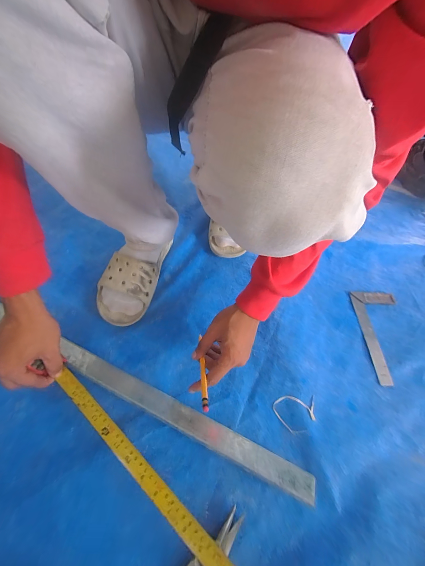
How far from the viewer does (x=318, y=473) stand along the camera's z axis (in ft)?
1.212

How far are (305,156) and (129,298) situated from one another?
1.346 ft

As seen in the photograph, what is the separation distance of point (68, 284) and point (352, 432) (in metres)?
0.596

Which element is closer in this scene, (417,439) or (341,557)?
(341,557)

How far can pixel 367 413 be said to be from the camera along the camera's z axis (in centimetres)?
41.6

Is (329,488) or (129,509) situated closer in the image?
(129,509)

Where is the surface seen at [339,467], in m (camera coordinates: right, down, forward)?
(0.198, 0.290, 0.377)

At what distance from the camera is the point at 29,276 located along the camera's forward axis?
0.313m

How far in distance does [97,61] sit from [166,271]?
1.305ft

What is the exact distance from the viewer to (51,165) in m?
0.214

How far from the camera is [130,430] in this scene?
378mm

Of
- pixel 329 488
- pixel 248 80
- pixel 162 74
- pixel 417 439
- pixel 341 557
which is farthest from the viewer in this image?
pixel 417 439

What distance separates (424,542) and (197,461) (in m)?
0.320

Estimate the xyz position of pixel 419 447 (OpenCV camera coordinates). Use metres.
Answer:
(0.342, 0.272, 0.397)

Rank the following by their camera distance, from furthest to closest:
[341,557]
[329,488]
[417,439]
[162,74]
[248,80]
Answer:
[417,439]
[329,488]
[341,557]
[162,74]
[248,80]

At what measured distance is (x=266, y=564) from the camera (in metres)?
0.315

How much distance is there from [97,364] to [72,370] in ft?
0.129

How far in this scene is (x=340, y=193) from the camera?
15.7 centimetres

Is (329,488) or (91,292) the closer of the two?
(329,488)

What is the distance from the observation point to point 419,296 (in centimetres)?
57.0

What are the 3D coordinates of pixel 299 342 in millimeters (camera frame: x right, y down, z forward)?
(171, 116, 470)

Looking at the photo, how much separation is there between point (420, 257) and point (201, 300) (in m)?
0.600

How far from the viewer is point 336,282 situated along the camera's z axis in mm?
576
